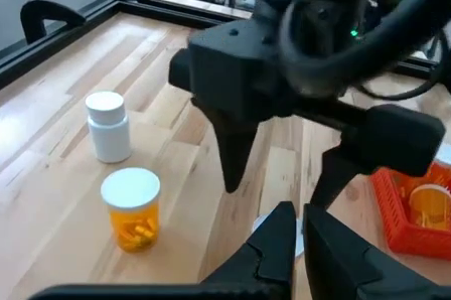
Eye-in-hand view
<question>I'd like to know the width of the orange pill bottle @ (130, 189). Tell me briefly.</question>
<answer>Close to 1.6 inches.</answer>
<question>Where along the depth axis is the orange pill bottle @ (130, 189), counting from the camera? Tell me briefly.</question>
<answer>It's roughly 10.2 inches from the lens.</answer>
